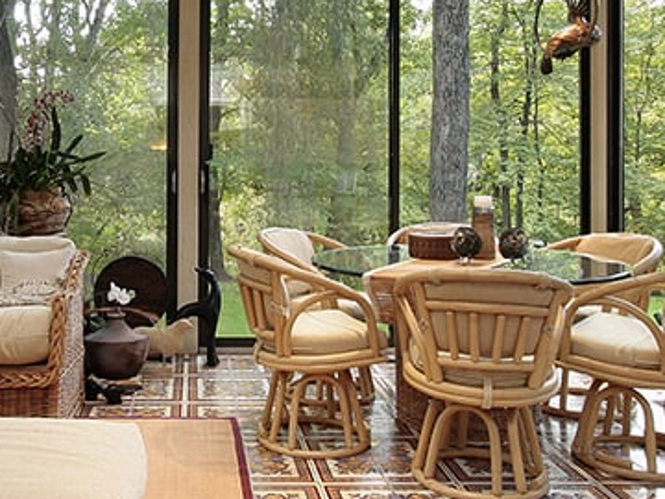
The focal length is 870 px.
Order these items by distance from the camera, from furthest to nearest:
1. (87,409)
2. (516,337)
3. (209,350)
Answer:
(209,350) > (87,409) > (516,337)

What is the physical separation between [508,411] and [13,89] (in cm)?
376

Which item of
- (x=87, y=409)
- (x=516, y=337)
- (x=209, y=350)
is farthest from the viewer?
(x=209, y=350)

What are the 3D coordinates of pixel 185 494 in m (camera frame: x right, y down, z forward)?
(-0.55, 0.89, 3.27)

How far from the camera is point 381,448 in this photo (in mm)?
3996

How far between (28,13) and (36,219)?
59.0 inches

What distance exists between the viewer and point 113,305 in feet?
16.1

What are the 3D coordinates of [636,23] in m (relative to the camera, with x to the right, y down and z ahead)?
(1.79, -1.39, 5.60)

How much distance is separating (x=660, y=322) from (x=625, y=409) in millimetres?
443

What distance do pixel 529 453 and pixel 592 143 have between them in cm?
296

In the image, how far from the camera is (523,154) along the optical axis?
6082 mm

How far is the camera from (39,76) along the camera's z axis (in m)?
5.56

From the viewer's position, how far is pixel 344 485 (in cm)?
350

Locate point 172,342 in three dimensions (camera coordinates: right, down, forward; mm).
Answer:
(-1028, 587, 5531)

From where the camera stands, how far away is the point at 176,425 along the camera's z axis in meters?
4.13

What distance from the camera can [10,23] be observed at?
18.0ft

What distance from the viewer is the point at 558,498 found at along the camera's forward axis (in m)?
3.50

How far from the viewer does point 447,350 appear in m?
3.40

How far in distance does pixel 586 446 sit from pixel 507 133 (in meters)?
2.69

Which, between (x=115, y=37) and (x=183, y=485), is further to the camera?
(x=115, y=37)

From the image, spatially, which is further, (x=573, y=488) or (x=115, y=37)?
(x=115, y=37)

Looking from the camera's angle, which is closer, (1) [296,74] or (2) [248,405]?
(2) [248,405]

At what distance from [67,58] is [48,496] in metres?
4.32
